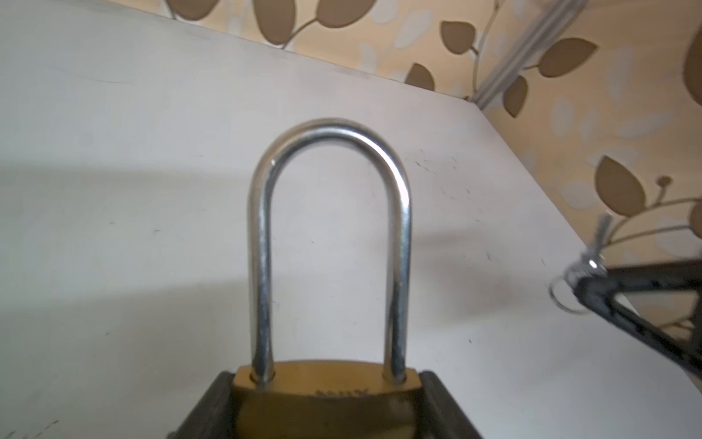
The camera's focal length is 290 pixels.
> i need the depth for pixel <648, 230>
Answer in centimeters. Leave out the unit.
53.5
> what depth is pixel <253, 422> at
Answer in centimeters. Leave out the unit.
7.5
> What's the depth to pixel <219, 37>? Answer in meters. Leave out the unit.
0.421
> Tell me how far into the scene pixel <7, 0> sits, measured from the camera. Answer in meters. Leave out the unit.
0.276
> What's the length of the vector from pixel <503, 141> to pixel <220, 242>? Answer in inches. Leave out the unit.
27.6
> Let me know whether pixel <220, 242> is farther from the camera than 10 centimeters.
Yes
